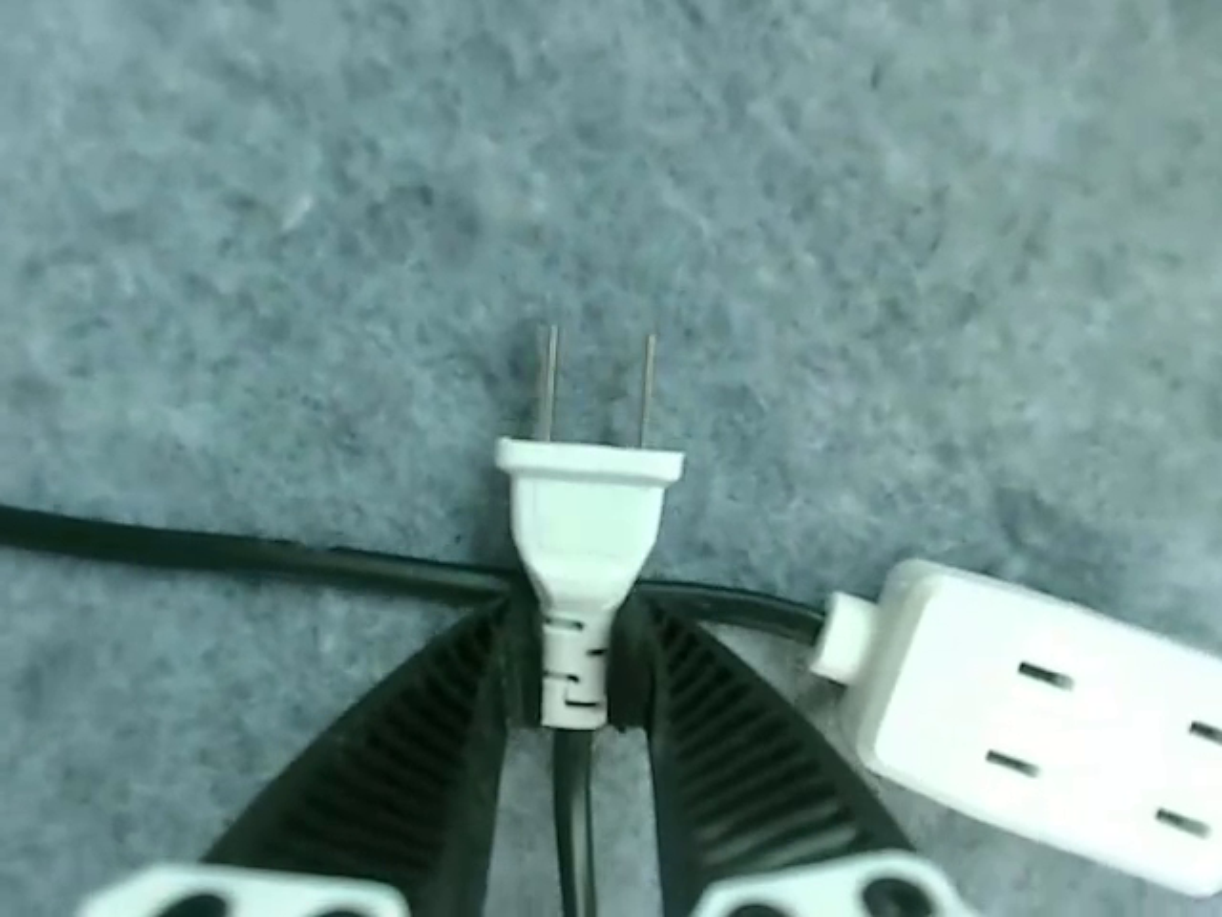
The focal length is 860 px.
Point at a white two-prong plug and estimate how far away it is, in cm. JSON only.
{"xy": [585, 501], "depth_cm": 10.6}
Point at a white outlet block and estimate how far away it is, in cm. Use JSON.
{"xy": [1032, 715], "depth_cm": 11.1}
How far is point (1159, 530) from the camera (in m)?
0.126
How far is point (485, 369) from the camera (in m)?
0.117
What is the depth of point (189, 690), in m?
0.118
